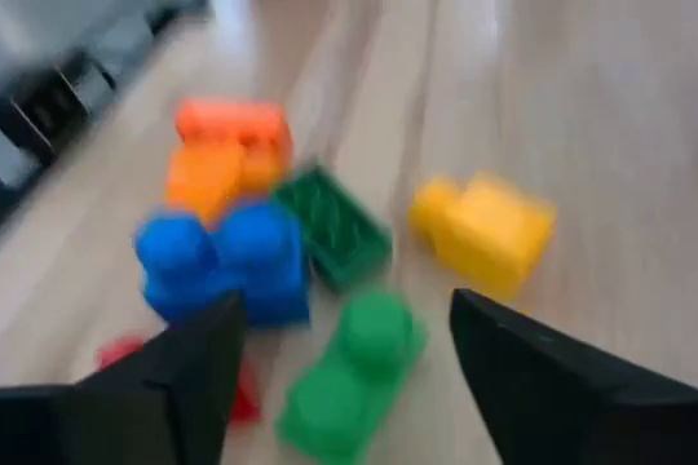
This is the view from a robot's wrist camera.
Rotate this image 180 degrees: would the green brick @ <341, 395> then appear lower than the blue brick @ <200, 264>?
no
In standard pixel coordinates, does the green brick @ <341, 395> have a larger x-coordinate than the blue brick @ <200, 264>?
yes
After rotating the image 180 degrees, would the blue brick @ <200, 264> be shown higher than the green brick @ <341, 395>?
no
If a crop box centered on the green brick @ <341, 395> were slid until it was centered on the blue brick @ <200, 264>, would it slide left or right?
left
